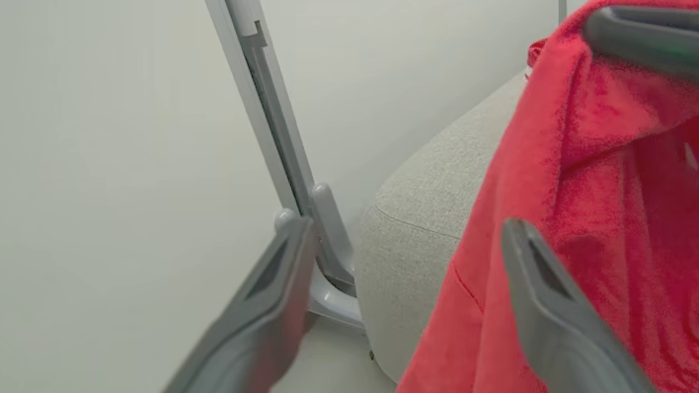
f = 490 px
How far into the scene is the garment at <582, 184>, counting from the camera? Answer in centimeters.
10.8

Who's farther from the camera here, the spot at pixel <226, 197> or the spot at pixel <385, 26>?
spot at pixel <385, 26>

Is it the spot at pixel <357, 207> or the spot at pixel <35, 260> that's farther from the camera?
spot at pixel <357, 207>

